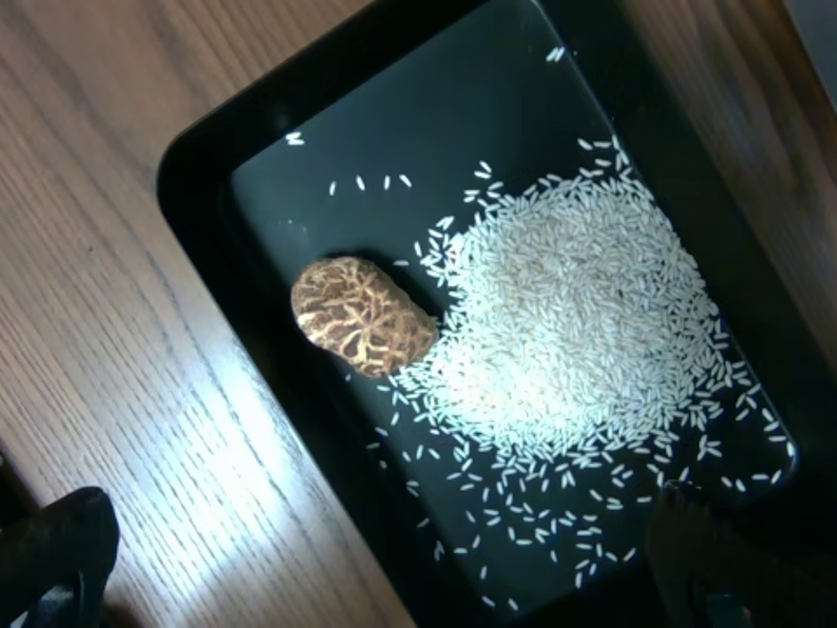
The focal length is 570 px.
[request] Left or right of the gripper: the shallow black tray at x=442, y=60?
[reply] Right
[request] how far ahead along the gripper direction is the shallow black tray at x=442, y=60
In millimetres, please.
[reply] 198 mm
